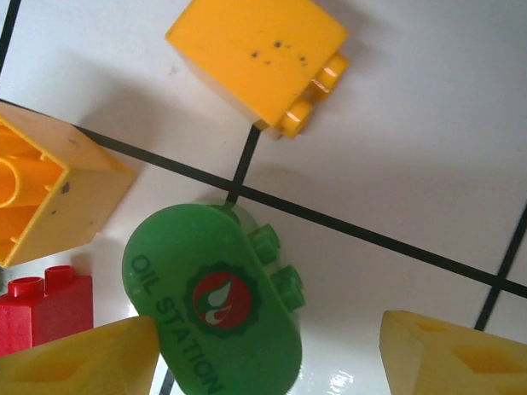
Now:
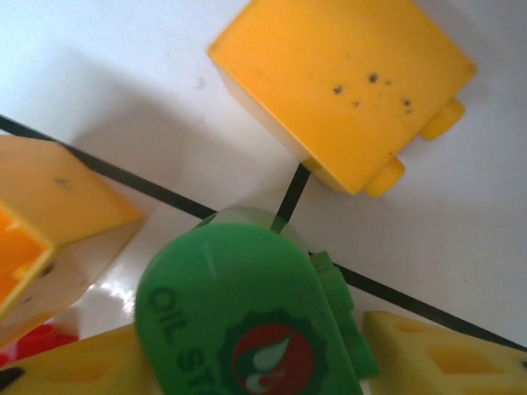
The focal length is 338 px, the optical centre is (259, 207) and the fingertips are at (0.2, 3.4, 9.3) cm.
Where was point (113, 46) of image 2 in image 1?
[105, 49]
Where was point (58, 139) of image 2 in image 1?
[68, 122]
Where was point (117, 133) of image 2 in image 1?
[112, 114]
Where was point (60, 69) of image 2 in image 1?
[67, 69]
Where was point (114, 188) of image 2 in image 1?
[113, 155]
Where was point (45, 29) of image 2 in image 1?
[53, 40]
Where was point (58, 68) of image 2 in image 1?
[65, 69]
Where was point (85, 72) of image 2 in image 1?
[86, 70]
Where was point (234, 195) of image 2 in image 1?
[205, 153]
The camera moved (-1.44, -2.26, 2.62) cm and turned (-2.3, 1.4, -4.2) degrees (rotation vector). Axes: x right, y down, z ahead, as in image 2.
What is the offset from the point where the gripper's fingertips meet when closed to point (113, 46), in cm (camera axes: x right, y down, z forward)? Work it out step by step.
Match in image 1: (105, 49)
Lens distortion: small
Without the rotation = (105, 49) rotated by (2.3, -1.4, 4.2) degrees = (105, 19)
Shift in y = 19 - 46 = -27 px
Pixels from centre = 19 - 207 = -188 px
Depth = (focal length * move down - pixels from centre * move ahead) / shift = (338 * (-2.26) - (-188) * 2.62) / (-27) = (-763.88 - (-492.56)) / (-27) = -271.32 / (-27) = 10.0 cm
Right of the camera = (x - centre x) * depth / focal length = (113 - 259) * 10.0 / 338 = -4.3 cm
Down from the camera = (y - centre y) * depth / focal length = (46 - 207) * 10.0 / 338 = -4.8 cm
From the fingertips = (right, down, depth) - fingertips = (-4.3, -4.8, 10.0) - (0.2, 3.4, 9.3) = (-4.5, -8.2, 0.7) cm
Is that point where the fingertips would close? no
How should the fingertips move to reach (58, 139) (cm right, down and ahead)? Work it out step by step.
Match in image 1: (68, 122)
Lens distortion: small
Without the rotation = (68, 122) rotated by (2.3, -1.4, 4.2) degrees = (62, 92)
Shift in y = 92 - 139 = -47 px
Pixels from centre = 92 - 207 = -115 px
Depth = (focal length * move down - pixels from centre * move ahead) / shift = (338 * (-2.26) - (-115) * 2.62) / (-47) = (-763.88 - (-301.3)) / (-47) = -462.58 / (-47) = 9.8 cm
Right of the camera = (x - centre x) * depth / focal length = (58 - 259) * 9.8 / 338 = -5.8 cm
Down from the camera = (y - centre y) * depth / focal length = (139 - 207) * 9.8 / 338 = -2.0 cm
From the fingertips = (right, down, depth) - fingertips = (-5.8, -2.0, 9.8) - (0.2, 3.4, 9.3) = (-6.0, -5.4, 0.5) cm
Is that point where the fingertips would close? no
